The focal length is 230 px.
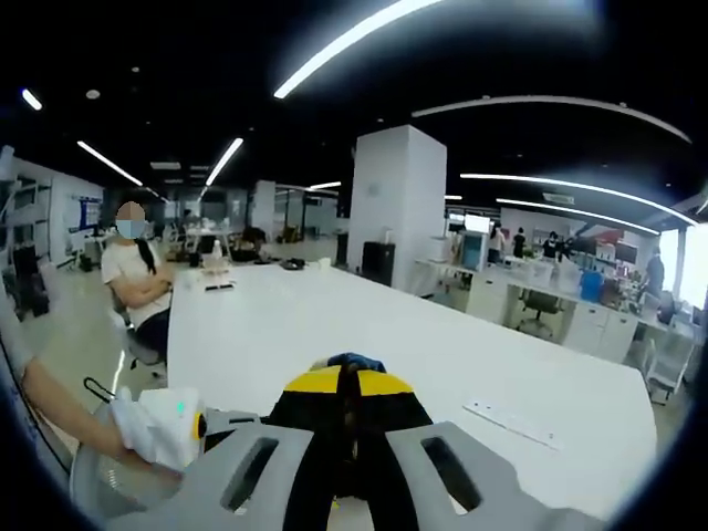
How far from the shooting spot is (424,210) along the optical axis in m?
3.057

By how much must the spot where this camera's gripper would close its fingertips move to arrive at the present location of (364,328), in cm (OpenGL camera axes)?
(4.4, -17.5, -72.2)

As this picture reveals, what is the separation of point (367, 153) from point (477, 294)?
96.91 inches

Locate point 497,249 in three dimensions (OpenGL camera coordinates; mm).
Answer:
(2884, 324, -3924)

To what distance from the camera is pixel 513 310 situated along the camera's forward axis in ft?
7.762

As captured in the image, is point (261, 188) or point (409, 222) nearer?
point (409, 222)

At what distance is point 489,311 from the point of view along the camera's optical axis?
2048 mm

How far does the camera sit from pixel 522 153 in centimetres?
277.3

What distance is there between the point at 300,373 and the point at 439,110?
3063 millimetres

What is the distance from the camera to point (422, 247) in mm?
3158

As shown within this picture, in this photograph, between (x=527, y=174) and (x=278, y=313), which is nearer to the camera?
(x=278, y=313)

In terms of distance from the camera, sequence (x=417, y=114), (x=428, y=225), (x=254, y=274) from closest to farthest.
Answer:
(x=254, y=274) < (x=417, y=114) < (x=428, y=225)

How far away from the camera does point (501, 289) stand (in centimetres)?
194.2

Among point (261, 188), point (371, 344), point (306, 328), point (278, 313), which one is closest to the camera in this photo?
point (371, 344)

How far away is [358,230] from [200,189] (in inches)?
207.57

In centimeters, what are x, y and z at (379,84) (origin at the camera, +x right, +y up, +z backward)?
(34.6, 207.0, -206.8)

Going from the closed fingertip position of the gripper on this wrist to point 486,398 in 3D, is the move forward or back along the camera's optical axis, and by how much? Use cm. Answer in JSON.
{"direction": "forward", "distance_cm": 31.9}

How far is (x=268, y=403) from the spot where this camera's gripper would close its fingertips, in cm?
42.4

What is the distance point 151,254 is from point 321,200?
5.469 metres

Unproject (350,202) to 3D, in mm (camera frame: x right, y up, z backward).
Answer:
(7, 1013, -3675)

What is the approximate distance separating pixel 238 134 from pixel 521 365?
4789 mm

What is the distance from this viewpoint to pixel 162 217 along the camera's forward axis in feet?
16.511

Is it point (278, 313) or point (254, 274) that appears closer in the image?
point (278, 313)

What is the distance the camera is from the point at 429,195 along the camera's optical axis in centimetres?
308.7

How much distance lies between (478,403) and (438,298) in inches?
125.48

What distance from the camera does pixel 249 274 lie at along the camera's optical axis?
4.664ft

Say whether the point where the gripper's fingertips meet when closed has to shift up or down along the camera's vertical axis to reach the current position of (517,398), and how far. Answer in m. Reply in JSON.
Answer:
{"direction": "down", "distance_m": 0.292}
